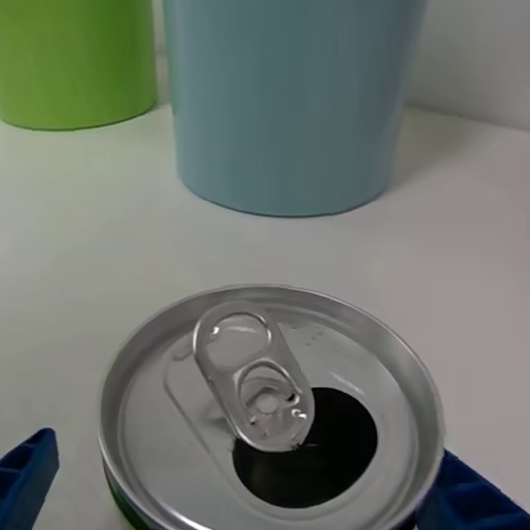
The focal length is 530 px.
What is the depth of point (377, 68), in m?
0.280
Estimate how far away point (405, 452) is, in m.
0.075
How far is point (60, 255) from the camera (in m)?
0.293
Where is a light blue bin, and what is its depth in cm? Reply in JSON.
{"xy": [290, 27], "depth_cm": 25.7}
